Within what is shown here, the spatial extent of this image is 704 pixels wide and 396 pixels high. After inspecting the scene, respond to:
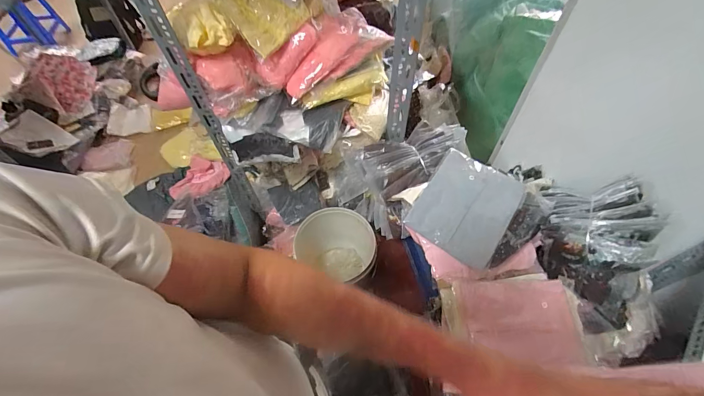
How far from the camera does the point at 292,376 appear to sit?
366 millimetres

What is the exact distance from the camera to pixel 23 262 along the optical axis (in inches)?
7.44

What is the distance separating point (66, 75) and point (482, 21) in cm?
235.3

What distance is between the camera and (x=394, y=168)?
0.979 m

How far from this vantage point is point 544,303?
776mm

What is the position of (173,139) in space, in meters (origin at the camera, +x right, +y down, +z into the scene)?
(-1.009, -0.331, 1.910)

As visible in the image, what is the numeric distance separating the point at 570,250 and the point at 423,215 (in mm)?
425

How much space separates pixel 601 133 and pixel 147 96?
2.467m

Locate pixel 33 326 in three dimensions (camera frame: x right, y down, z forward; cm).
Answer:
(-16.6, 6.7, 17.9)

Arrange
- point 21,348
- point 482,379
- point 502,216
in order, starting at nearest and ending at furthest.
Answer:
1. point 21,348
2. point 482,379
3. point 502,216

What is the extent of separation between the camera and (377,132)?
3.263ft

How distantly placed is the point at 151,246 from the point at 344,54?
0.806 m

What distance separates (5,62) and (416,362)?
249.3 centimetres

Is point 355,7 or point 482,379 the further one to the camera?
point 355,7

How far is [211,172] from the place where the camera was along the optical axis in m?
1.622

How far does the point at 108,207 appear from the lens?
25.1 centimetres

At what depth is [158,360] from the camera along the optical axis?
22.6 cm

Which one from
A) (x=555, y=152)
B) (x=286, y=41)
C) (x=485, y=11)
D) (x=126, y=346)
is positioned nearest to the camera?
(x=126, y=346)

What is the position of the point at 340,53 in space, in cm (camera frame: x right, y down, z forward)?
(-3.3, -39.4, 91.3)

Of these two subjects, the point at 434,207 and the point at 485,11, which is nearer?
the point at 434,207

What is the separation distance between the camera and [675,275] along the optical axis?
1.036m

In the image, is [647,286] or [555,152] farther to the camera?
[555,152]
